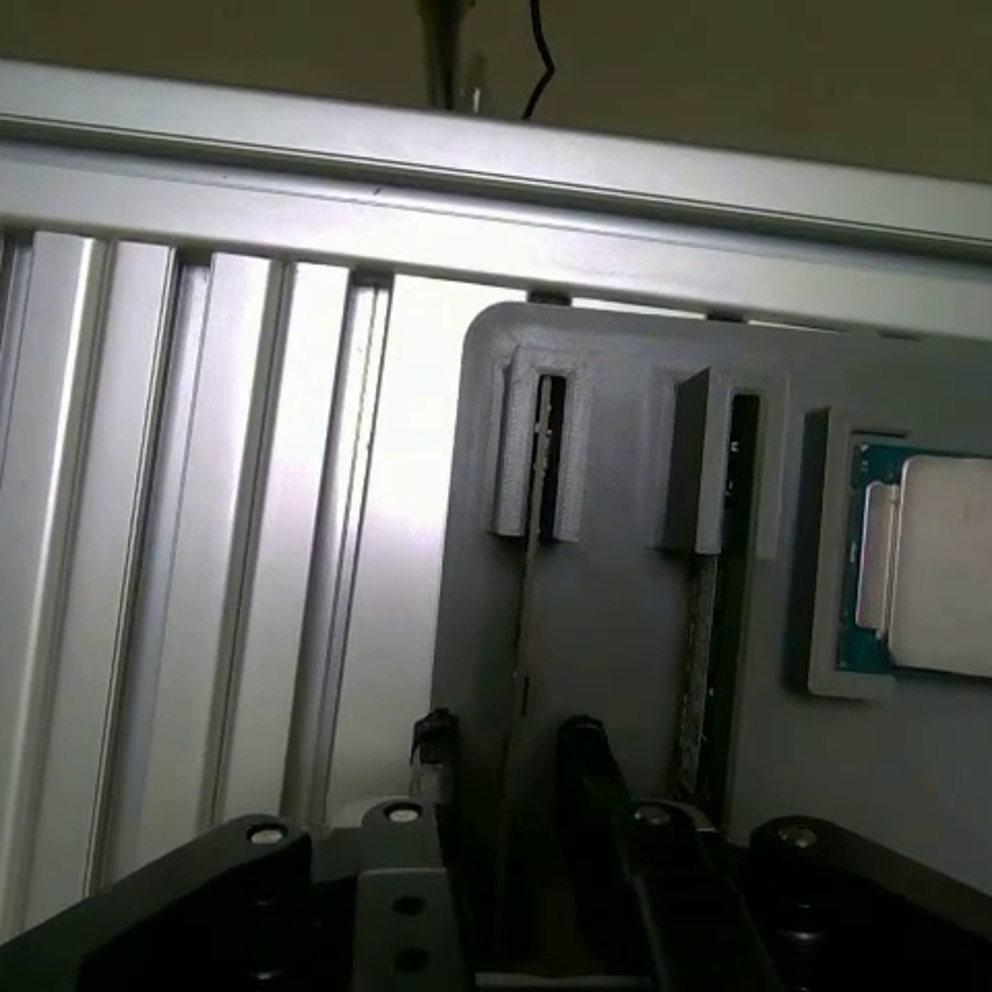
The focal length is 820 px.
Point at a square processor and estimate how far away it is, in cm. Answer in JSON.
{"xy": [976, 552], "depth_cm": 15.6}
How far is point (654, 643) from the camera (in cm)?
17.0
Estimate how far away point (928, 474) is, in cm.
15.7
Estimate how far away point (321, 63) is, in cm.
104.7
